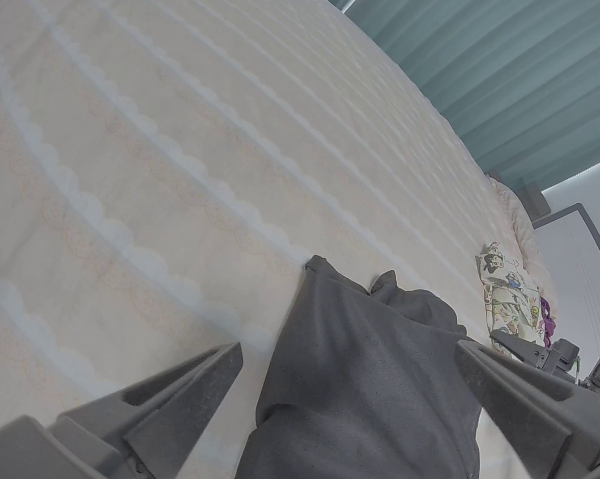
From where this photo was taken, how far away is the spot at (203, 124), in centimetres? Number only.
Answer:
19.7
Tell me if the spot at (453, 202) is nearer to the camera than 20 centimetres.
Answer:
no
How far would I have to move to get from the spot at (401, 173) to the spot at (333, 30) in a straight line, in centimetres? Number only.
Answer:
54.3
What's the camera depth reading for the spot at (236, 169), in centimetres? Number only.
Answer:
19.9
